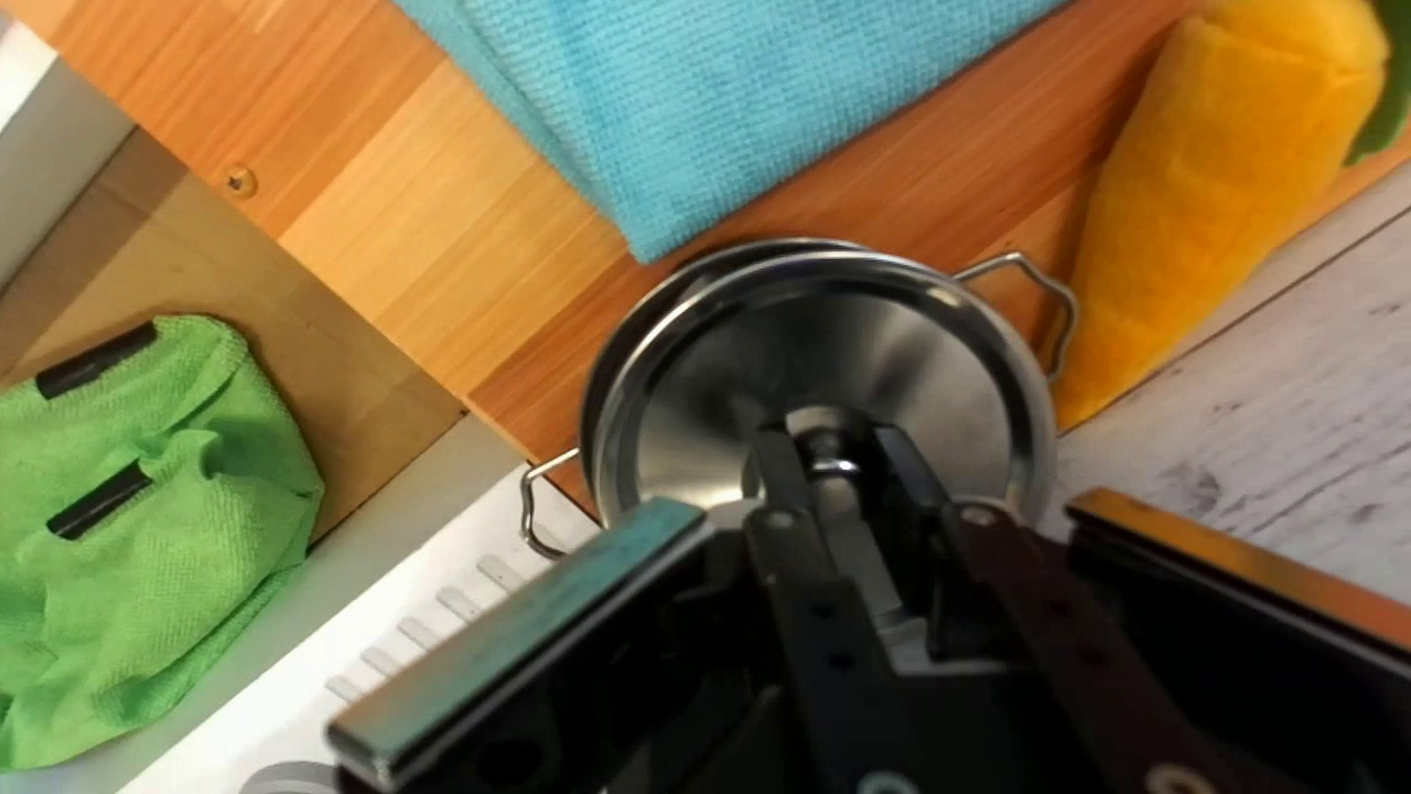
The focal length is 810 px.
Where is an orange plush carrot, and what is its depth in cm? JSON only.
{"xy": [1223, 165], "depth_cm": 17.2}
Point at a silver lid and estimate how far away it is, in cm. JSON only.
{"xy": [717, 364], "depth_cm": 18.4}
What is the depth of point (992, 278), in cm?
22.1
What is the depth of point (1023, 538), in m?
0.120
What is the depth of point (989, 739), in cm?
8.7
